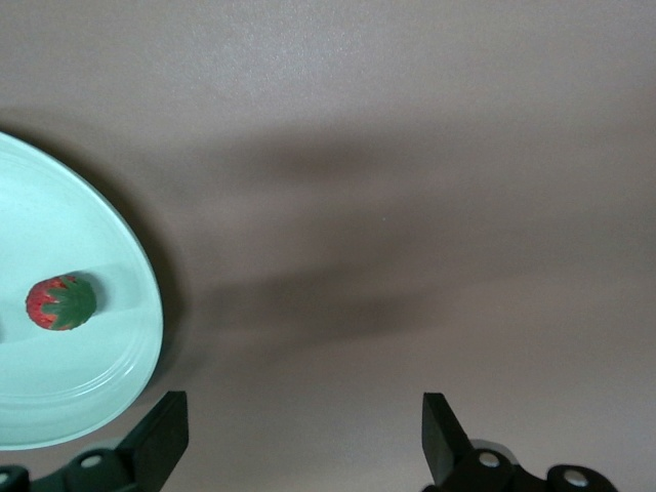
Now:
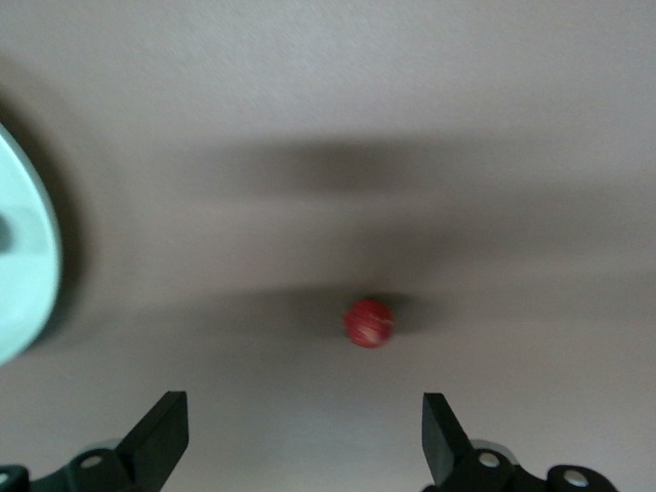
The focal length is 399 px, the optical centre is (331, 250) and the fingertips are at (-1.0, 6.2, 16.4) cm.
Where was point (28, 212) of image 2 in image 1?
[119, 269]
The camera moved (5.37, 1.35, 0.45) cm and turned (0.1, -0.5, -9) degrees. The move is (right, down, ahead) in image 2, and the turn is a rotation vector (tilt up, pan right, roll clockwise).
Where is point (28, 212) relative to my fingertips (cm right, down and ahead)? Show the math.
In image 1: (119, 269)
Lens distortion: small
With the camera's turn undone = (119, 269) rotated by (-0.1, 0.5, 9) degrees = (123, 237)
Parallax in x = 123 - 28 = 95 px
Pixels from centre = 123 - 331 = -208 px
Depth = (focal length · move right - pixels from centre · move ahead) / parallax = (399 · 5.37 - (-208) · 0.45) / 95 = (2142.63 - (-93.6)) / 95 = 2236.23 / 95 = 23.5 cm
Right of the camera ≈ -18.1 cm
Down from the camera ≈ -2.3 cm
Offset = (right, down, depth) - fingertips = (-18.1, -2.3, 23.5) - (-1.0, 6.2, 16.4) = (-17.1, -8.5, 7.1) cm
If I closed now, would that point be between the fingertips? no
